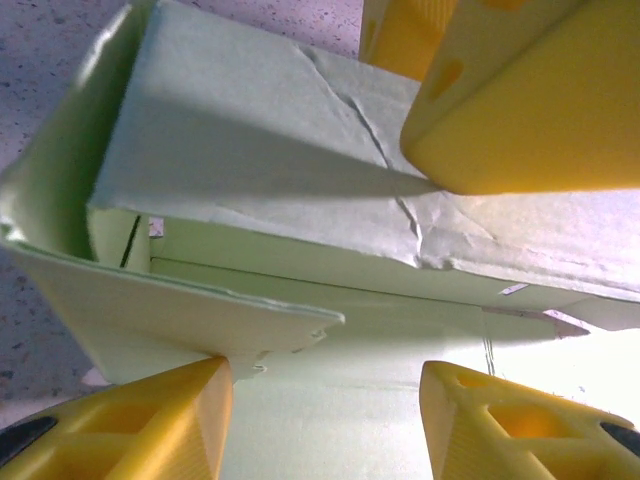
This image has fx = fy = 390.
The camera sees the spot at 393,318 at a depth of 165 mm.
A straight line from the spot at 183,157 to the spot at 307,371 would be 102 mm long.
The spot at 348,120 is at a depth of 75 mm.
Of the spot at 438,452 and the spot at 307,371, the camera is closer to the spot at 438,452.
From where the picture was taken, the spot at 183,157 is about 63 mm away.
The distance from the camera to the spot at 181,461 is 64 mm.
